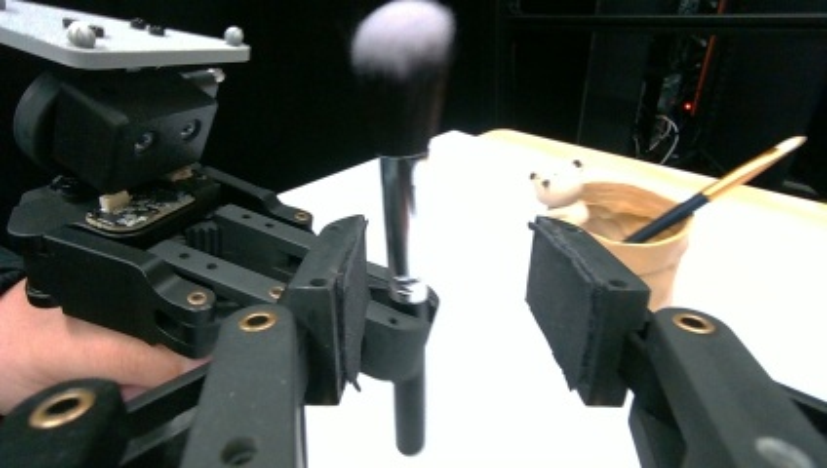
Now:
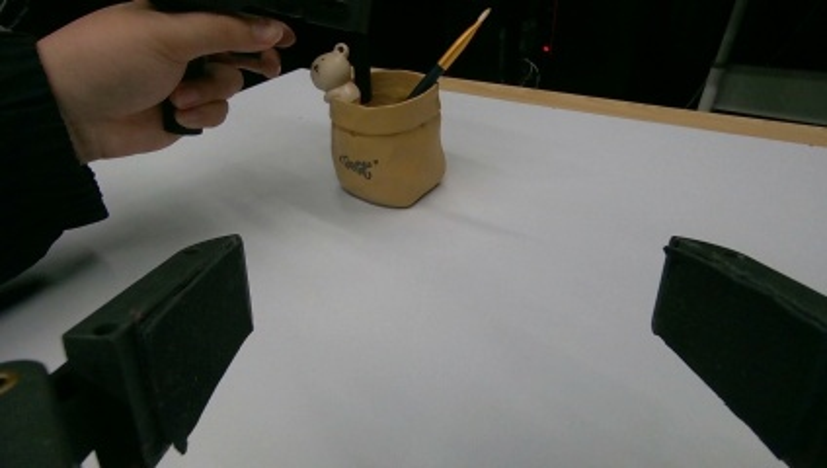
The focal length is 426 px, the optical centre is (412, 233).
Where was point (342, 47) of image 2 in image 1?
[578, 162]
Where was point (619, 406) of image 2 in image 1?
out of view
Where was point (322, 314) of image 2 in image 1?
out of view
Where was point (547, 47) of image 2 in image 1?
[689, 105]
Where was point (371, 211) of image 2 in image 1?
hidden
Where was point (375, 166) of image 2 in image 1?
hidden
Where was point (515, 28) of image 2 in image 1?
[656, 83]
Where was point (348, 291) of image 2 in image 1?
out of view
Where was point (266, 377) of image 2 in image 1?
out of view
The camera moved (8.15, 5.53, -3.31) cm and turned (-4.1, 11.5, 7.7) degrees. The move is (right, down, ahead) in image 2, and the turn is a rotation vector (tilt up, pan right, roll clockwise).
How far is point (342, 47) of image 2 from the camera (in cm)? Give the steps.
Same point in image 1: (578, 162)
Lens distortion: small
With the camera's turn undone = (578, 162) rotated by (4.1, -11.5, -7.7) degrees = (475, 120)
Shift in x = 475 - 342 = 133 px
Pixels from centre = 475 - 412 = 63 px
Depth = (focal length * move right - pixels from centre * move ahead) / shift = (426 * 8.15 - 63 * (-3.31)) / 133 = (3471.9 - (-208.53)) / 133 = 3680.43 / 133 = 27.7 cm
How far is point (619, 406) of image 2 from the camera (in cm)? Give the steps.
Same point in image 1: out of view, so can't triangulate
Estimated depth: about 17.1 cm
